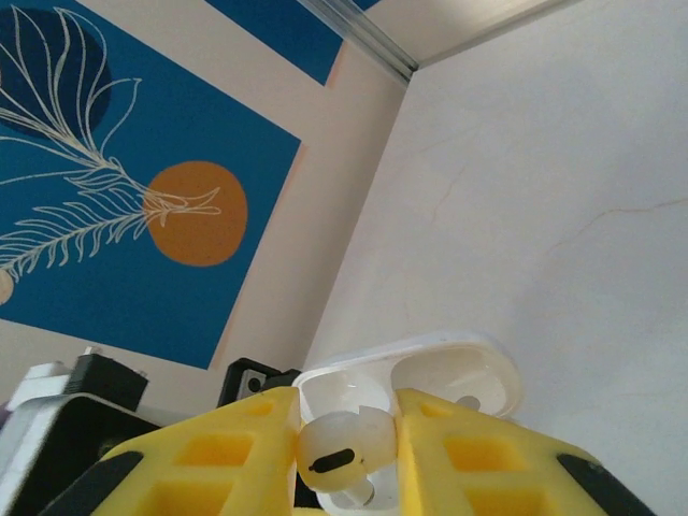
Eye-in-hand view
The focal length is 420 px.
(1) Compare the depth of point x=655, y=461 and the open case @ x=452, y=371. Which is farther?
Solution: Point x=655, y=461
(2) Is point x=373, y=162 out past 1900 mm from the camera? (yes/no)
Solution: No
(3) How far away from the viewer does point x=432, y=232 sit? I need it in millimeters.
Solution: 575 mm
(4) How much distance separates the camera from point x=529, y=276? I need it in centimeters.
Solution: 43.5 cm
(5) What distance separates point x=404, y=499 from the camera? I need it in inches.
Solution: 3.1 in
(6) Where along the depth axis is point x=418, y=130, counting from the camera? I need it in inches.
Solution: 27.4 in
